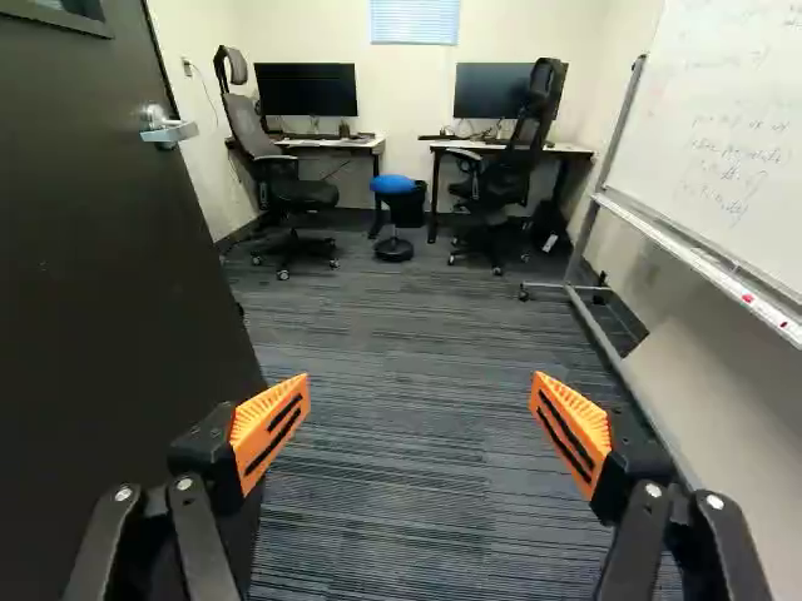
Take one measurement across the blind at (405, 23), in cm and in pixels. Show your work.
Real span ≈ 69.4 cm
Endpoints: (370, 23), (458, 23)
Span in pixels = 458 - 370 = 88 px
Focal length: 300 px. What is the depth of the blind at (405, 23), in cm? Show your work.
Depth = focal length × real span / span in pixels = 300 × 69.4 / 88 = 236.6 cm
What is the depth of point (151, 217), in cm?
58.4
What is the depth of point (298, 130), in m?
2.771
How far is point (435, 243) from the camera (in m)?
2.693
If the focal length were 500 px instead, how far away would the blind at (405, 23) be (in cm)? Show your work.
Depth = focal length × real span / span in pixels = 500 × 69.4 / 88 = 394.3 cm
